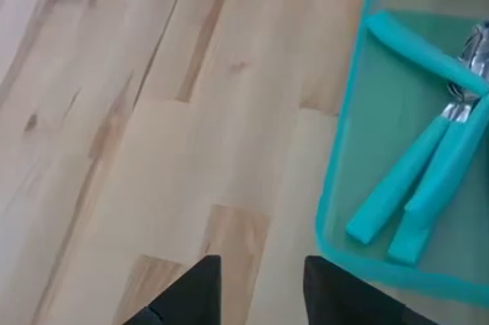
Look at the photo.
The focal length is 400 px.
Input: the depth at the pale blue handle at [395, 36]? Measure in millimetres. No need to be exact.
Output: 312
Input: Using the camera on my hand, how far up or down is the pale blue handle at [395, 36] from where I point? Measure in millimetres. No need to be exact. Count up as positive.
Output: 71
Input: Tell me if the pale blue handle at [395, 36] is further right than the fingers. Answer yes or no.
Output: Yes.
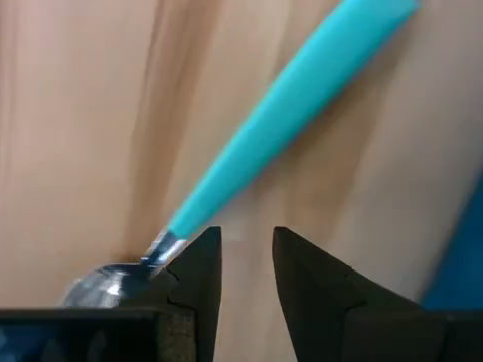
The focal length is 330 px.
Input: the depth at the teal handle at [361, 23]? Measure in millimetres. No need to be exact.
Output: 99
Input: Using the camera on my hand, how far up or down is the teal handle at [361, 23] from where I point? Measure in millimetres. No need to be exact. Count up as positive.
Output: 68
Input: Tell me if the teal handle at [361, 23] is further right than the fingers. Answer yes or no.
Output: Yes.
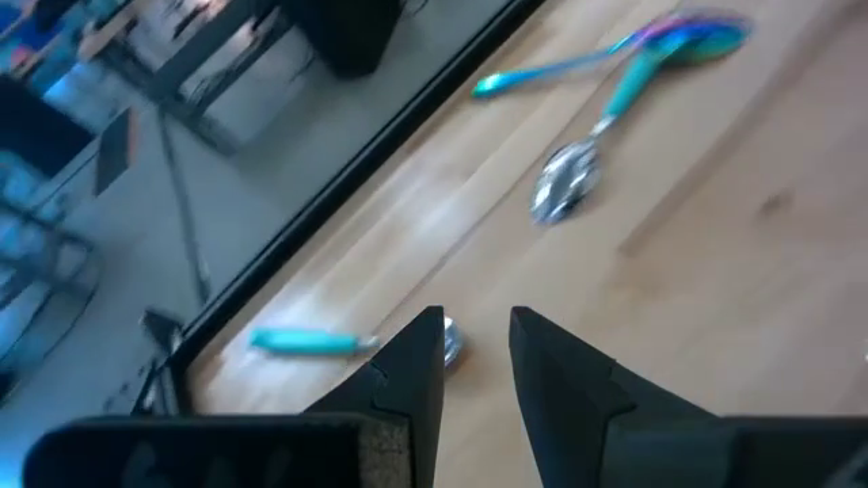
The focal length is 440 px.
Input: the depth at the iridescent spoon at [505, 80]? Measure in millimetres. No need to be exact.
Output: 377
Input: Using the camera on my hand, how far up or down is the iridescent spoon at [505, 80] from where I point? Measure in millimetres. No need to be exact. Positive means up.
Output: 62
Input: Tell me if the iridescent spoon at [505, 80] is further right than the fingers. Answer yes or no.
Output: Yes.
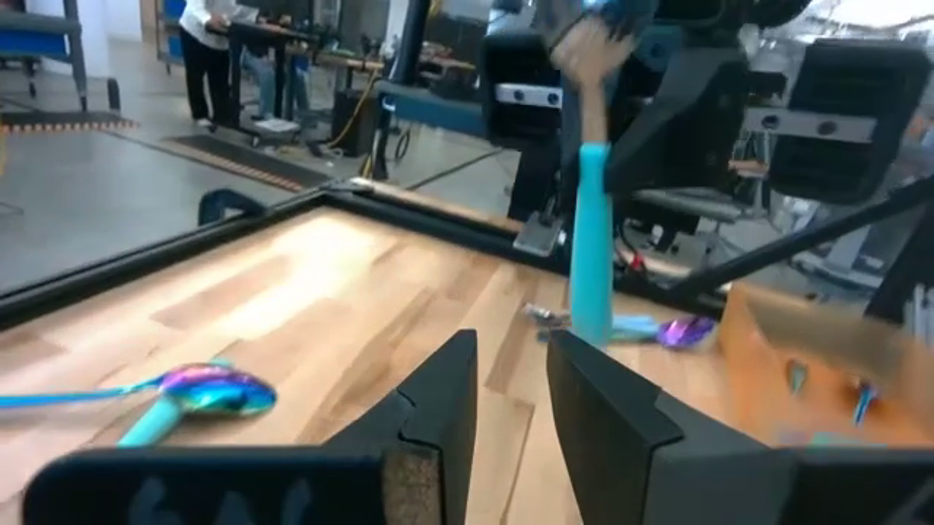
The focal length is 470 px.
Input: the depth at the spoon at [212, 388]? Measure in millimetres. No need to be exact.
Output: 291
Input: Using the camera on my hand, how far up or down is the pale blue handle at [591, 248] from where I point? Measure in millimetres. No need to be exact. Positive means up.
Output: 4
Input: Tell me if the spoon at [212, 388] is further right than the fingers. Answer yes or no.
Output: No.
